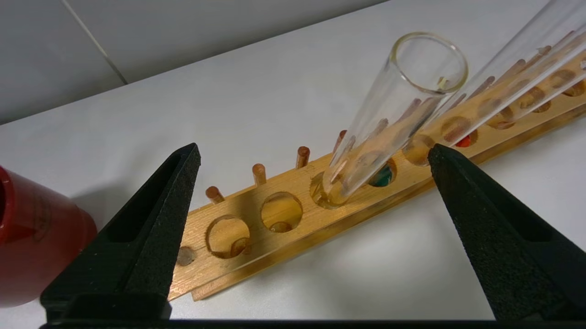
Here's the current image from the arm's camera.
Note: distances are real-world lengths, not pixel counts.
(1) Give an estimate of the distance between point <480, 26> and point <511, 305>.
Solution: around 361 mm
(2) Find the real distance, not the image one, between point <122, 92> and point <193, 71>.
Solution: around 72 mm
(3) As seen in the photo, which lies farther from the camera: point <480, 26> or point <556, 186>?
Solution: point <480, 26>
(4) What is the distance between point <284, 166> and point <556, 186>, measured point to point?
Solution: around 240 mm
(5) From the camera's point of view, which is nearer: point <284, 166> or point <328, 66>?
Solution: point <284, 166>
